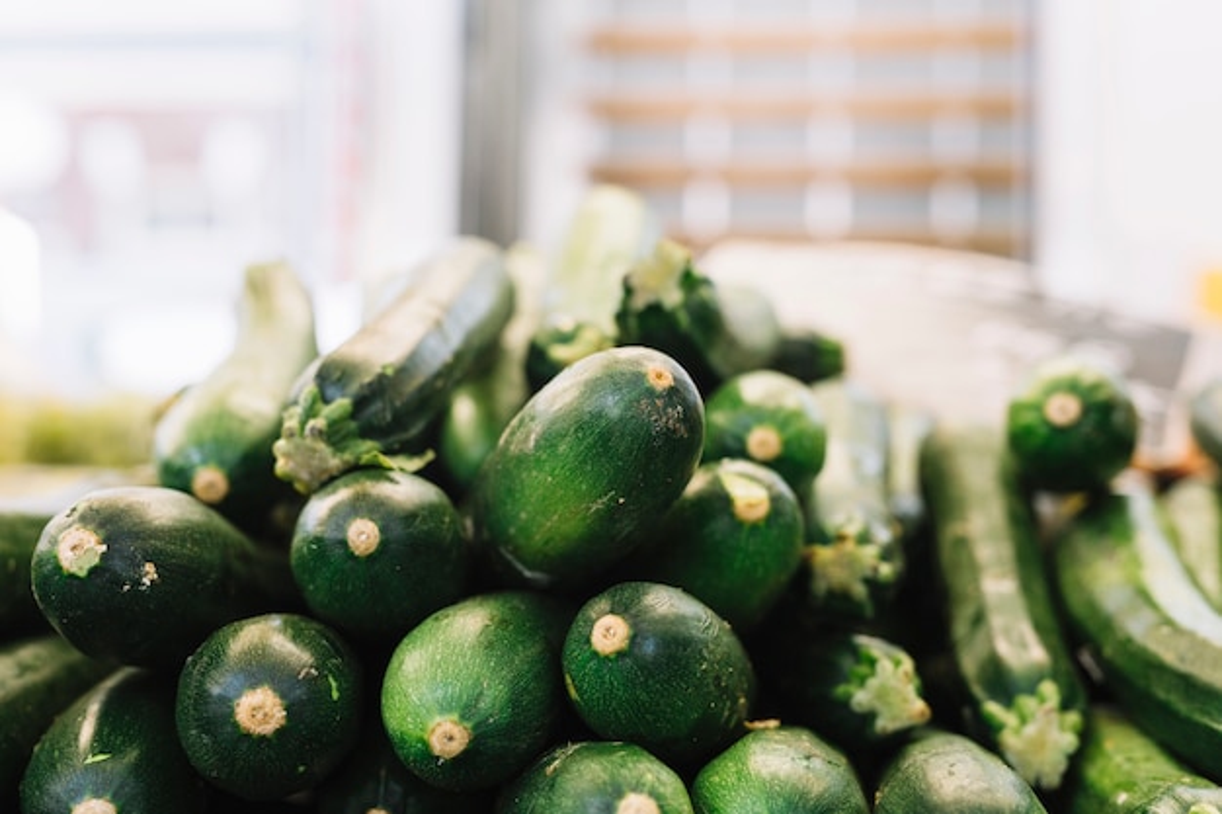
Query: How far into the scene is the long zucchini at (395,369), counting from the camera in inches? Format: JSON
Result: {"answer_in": 23.1}
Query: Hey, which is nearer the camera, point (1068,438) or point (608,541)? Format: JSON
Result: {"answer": "point (608,541)"}
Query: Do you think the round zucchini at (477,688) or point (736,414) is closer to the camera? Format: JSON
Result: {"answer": "round zucchini at (477,688)"}
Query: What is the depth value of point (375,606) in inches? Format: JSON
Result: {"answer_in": 21.0}
